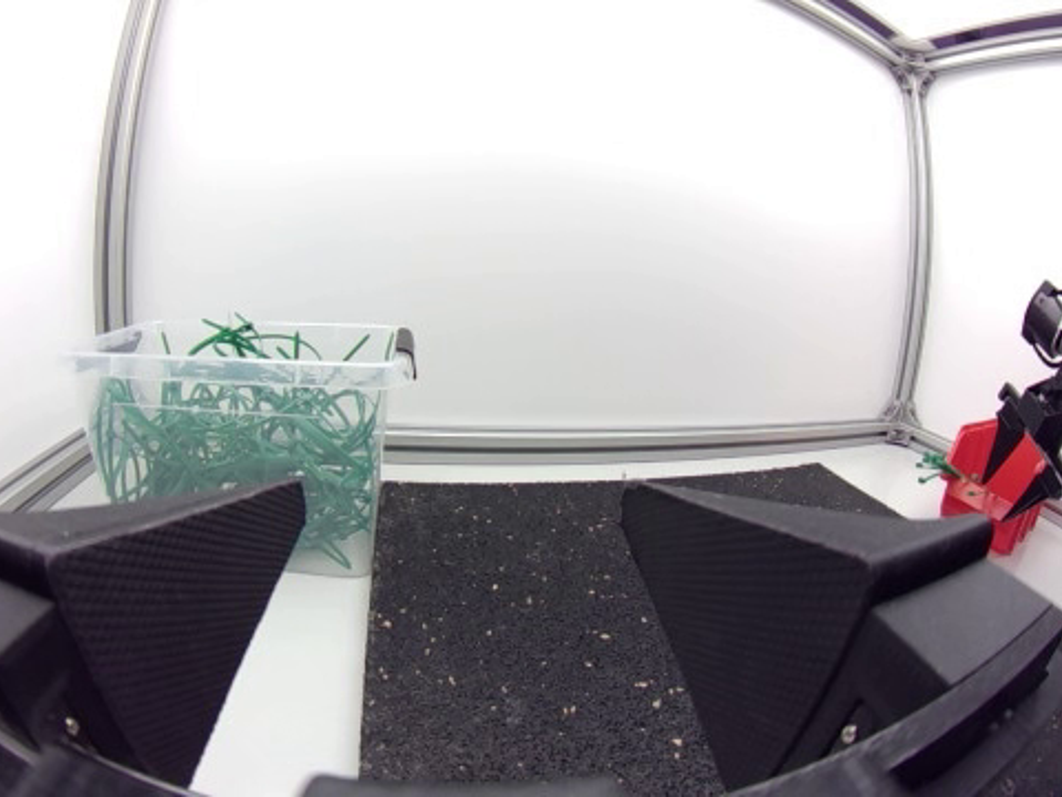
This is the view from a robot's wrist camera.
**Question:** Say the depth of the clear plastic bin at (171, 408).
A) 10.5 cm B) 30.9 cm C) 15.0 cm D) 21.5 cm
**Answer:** B

